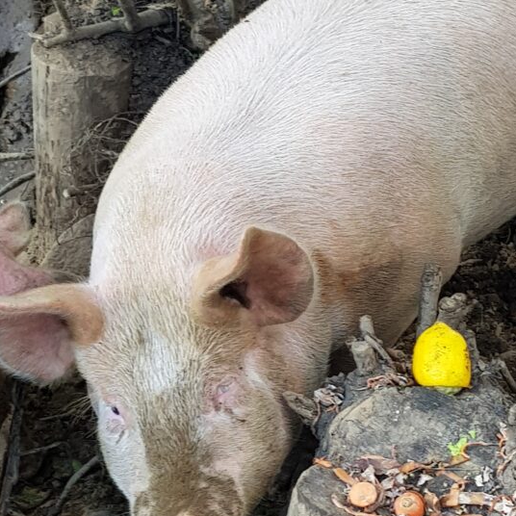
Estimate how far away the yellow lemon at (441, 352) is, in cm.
234.6
